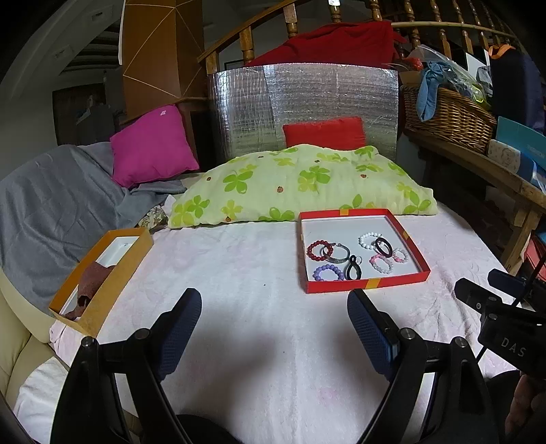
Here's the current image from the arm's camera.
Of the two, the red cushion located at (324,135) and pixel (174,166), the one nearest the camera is pixel (174,166).
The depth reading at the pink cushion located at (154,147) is 0.72 metres.
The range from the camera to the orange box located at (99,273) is 0.41 metres.
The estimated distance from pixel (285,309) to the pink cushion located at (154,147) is 0.80 metres.
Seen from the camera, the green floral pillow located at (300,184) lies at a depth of 0.59 metres.
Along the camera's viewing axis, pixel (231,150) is 1.12 metres out.
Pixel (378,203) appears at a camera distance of 0.56 metres.
